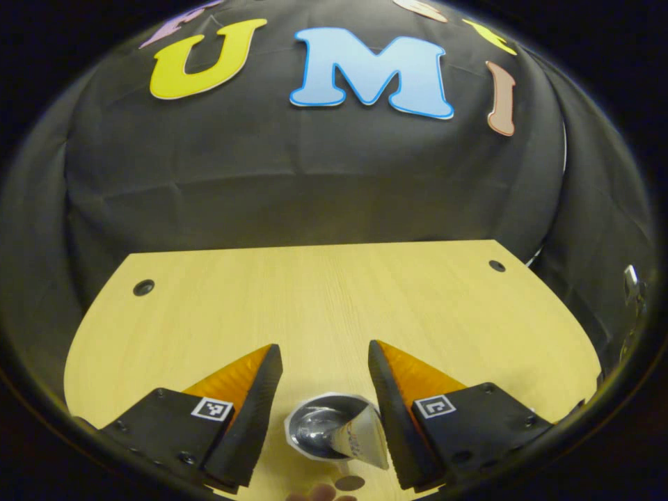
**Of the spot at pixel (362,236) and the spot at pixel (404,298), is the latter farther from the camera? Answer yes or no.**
No

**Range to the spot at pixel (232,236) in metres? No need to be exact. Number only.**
0.54

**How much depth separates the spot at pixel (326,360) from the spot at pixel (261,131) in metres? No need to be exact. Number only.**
0.14

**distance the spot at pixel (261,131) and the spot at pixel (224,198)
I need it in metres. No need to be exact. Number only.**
0.21

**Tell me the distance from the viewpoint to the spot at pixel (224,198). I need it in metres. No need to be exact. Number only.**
0.49

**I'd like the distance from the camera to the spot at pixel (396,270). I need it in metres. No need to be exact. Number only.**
0.47

